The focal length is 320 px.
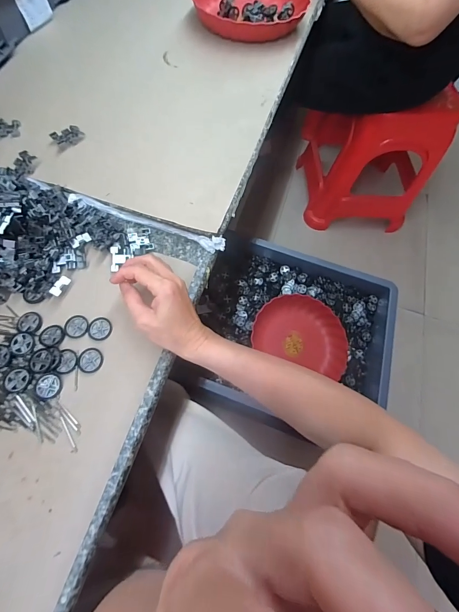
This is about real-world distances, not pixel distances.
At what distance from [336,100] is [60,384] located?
3.532ft

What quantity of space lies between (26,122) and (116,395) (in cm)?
45.9

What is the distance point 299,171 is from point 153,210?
1.16 m

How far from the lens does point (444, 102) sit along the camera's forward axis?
2.893ft

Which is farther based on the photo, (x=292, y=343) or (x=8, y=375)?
(x=292, y=343)

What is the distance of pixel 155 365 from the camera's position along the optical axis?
15.24 inches

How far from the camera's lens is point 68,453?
348mm

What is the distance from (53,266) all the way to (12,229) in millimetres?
79

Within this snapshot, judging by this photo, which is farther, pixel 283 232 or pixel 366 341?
pixel 283 232

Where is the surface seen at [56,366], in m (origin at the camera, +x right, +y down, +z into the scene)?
(-0.197, 0.065, 0.370)

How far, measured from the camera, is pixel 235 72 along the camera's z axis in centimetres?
55.2

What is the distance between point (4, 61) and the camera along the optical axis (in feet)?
1.70

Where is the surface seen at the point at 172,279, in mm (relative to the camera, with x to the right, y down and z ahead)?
(-64, -32, 357)

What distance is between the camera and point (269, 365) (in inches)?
13.89

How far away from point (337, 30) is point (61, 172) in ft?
2.89

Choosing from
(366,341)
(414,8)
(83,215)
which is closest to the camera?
(83,215)

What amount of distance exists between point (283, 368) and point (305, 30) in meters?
0.70

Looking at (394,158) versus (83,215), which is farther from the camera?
(394,158)

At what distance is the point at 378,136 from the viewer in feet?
3.15

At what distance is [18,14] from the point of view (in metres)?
0.52

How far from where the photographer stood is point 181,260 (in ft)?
1.41

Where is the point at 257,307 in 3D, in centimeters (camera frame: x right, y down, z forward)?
(7.2, -0.3, 87.1)

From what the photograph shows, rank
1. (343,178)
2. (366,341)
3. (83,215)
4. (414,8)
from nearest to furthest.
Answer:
(83,215), (414,8), (366,341), (343,178)
